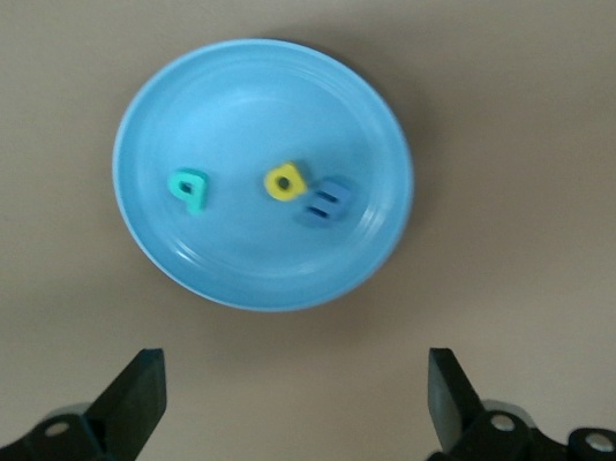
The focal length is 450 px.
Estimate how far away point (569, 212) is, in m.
0.341
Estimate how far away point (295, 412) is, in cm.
41.3
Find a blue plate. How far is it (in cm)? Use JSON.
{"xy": [239, 108], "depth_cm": 29.7}
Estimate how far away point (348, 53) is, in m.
0.289
